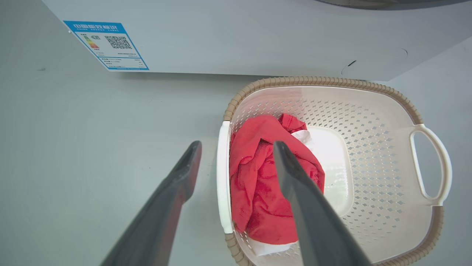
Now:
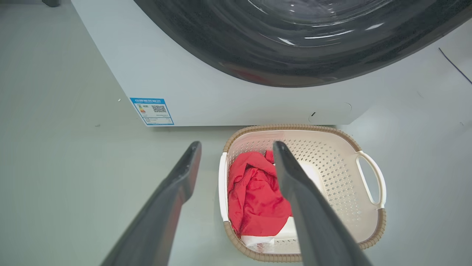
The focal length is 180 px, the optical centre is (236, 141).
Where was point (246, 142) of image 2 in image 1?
[258, 103]
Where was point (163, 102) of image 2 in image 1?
[121, 29]
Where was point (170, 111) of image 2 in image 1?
[138, 47]
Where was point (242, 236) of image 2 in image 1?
[251, 242]
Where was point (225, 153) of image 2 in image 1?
[226, 123]
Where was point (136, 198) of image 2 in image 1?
[103, 175]
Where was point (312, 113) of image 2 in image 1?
[351, 62]
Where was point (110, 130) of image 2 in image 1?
[58, 77]
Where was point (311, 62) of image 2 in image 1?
out of view
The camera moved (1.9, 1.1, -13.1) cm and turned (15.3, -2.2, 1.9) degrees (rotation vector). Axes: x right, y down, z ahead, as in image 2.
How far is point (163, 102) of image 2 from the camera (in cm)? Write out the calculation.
Same point in image 1: (121, 29)
Lens distortion: too large to triangulate
Depth by eye ~ 39.1 cm
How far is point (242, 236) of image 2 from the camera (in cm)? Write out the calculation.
Same point in image 1: (251, 242)
Lens distortion: small
Without the rotation = (251, 242) rotated by (-15.3, 2.2, -1.9) degrees = (267, 318)
Shift in y = 318 - 236 = 82 px
Pixels from centre = 318 - 141 = 177 px
Depth = (focal length * move down - pixels from centre * move ahead) / shift = (180 * 1.1 - 177 * (-13.1)) / 82 = (198 - (-2318.7)) / 82 = 2516.7 / 82 = 30.7 cm
